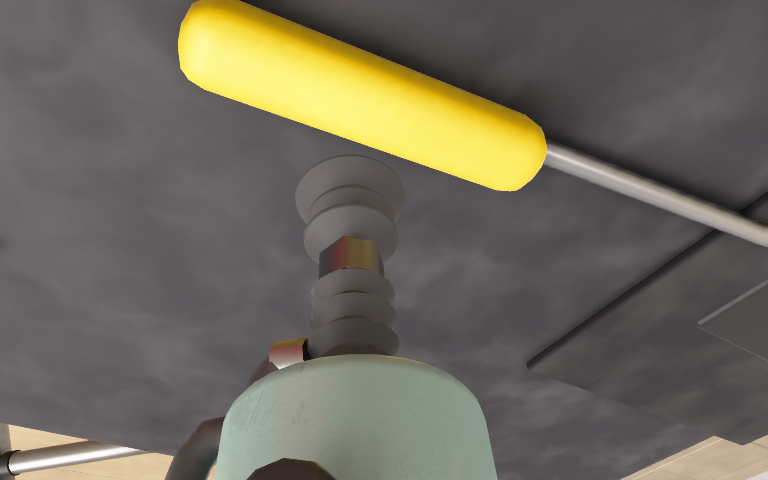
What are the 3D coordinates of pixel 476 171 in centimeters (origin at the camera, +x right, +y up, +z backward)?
(3.3, 2.4, -19.2)

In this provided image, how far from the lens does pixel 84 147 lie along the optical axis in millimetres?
210

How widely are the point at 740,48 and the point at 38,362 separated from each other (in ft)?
1.203

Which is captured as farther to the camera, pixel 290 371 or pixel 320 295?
pixel 320 295

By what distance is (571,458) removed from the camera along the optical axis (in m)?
0.437

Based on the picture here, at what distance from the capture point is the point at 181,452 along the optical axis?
85 millimetres

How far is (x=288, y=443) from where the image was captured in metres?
0.064

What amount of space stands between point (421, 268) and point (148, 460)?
7.041 feet

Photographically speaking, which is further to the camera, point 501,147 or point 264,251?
point 264,251

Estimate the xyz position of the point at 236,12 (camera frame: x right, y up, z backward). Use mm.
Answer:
(-43, 67, -160)

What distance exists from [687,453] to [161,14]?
265.1 centimetres

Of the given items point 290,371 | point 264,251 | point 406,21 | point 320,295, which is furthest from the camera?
point 264,251

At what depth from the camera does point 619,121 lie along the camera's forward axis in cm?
21.4

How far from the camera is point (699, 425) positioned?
39.4 cm

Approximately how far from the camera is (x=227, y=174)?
222 mm

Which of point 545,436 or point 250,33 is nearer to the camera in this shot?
point 250,33

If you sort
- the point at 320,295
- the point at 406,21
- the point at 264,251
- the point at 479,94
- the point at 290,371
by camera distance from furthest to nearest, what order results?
the point at 264,251 > the point at 479,94 > the point at 406,21 > the point at 320,295 > the point at 290,371

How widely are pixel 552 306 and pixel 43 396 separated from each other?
30.6 cm

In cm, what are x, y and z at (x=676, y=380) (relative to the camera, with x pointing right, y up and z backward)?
(18.6, -8.9, -34.7)

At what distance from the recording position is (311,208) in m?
0.115

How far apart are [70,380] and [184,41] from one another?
0.813ft

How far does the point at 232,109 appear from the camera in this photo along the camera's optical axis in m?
0.202

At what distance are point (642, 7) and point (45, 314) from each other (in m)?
0.299
